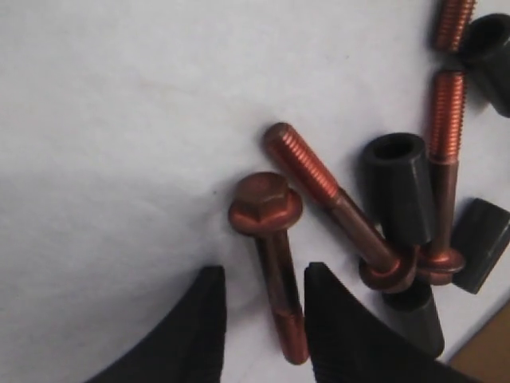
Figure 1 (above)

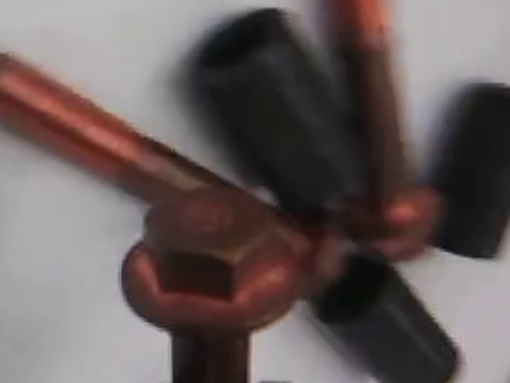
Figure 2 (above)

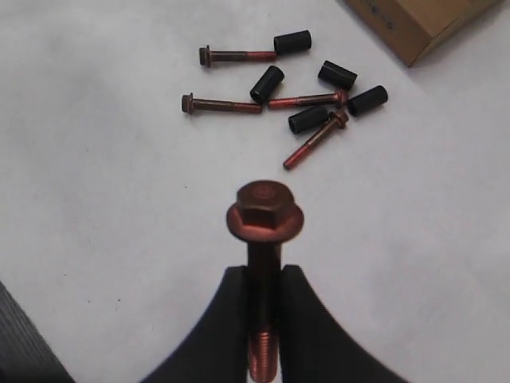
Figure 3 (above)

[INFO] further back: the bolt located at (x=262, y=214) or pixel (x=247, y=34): pixel (x=247, y=34)
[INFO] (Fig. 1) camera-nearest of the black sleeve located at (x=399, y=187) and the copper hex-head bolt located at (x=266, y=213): the copper hex-head bolt
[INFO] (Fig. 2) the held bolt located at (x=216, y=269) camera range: 8.8 cm
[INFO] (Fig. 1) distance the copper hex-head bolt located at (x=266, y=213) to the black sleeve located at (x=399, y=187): 4.6 cm
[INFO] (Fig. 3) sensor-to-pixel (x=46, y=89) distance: 36.8 cm
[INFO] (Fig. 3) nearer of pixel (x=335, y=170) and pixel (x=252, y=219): pixel (x=252, y=219)
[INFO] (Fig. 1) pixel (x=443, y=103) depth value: 12.7 cm
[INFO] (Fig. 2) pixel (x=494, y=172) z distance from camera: 17.6 cm
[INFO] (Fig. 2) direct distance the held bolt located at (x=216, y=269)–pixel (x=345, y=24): 7.8 cm
